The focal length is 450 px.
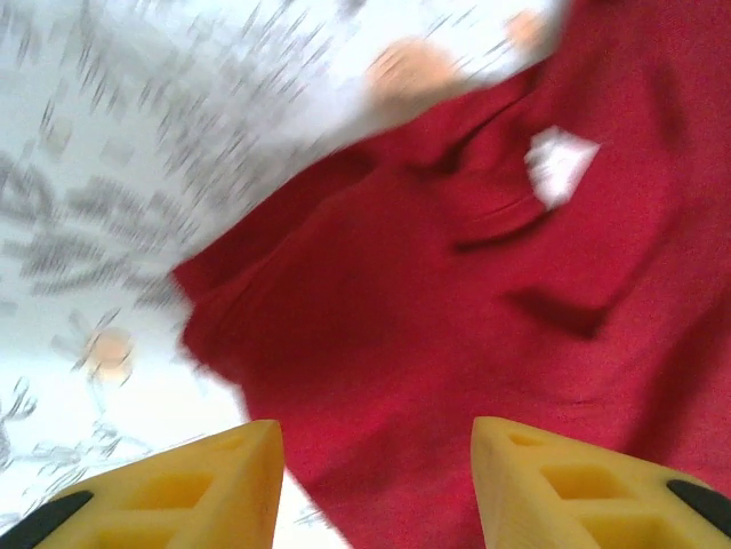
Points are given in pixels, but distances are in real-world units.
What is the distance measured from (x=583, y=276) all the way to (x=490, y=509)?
0.109 meters

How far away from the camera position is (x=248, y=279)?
5.30 inches

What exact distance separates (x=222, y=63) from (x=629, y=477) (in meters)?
0.159

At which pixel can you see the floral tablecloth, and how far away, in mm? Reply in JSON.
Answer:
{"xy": [137, 172], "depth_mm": 142}

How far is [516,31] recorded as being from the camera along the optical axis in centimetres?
18.1

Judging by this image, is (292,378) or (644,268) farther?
(644,268)

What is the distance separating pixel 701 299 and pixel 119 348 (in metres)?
0.215

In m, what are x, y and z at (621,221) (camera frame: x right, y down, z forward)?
(0.098, -0.021, 0.172)

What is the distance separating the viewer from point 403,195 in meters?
0.140

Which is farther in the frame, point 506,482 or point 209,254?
point 209,254

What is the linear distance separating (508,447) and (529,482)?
1.0 cm

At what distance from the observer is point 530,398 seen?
140 millimetres

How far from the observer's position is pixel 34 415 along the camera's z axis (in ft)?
0.437

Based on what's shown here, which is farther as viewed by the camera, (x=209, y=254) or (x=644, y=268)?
(x=644, y=268)

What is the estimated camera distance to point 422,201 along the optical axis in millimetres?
142

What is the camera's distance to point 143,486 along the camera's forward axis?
0.067 meters

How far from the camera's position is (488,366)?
13.8 cm

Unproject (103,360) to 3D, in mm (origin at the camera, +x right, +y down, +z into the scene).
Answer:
(-83, 27, 138)
